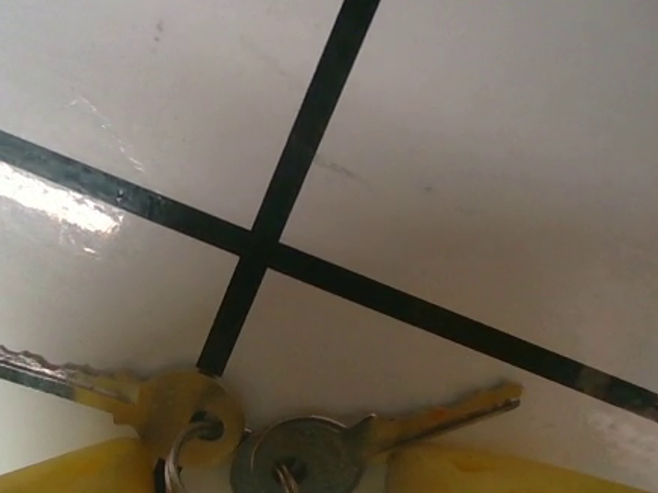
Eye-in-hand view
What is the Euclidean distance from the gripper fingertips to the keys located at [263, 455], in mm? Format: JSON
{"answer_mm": 9}
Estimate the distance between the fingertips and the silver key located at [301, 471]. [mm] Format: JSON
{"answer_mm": 8}
